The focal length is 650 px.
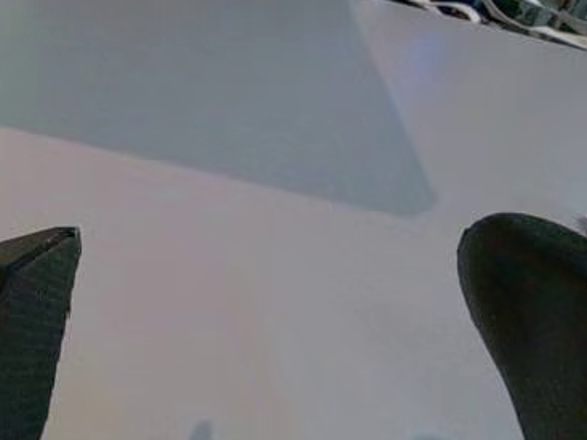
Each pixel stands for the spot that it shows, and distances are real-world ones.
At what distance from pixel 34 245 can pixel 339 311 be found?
19.2 cm

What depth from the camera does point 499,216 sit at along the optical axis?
10.1cm

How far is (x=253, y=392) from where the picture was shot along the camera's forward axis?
0.22 metres

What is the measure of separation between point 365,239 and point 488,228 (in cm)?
21.9

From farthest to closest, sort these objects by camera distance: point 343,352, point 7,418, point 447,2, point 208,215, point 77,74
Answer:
point 447,2 > point 77,74 > point 208,215 > point 343,352 > point 7,418

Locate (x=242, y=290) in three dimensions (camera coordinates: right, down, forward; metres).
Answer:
(-0.020, 0.028, 0.263)

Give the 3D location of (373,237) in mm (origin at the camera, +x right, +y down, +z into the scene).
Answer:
(38, 8, 323)

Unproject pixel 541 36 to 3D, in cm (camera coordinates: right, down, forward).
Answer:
(31.5, -23.5, 86.0)

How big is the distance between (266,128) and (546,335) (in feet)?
1.02

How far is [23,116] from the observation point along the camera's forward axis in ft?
1.05

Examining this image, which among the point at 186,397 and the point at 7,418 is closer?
the point at 7,418

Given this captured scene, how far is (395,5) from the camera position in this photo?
721 millimetres

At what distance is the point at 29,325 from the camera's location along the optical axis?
0.266 feet

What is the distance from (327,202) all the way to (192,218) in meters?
0.08

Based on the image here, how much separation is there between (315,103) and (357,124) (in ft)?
0.10

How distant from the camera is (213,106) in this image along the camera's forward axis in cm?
39.0

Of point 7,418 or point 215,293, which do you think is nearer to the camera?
point 7,418

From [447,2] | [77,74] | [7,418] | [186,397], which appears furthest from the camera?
[447,2]

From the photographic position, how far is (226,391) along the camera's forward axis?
0.22m

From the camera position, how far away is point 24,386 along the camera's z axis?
7.9 cm

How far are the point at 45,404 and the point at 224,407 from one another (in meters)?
0.13

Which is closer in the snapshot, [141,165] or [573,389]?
[573,389]

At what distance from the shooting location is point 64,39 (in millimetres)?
410
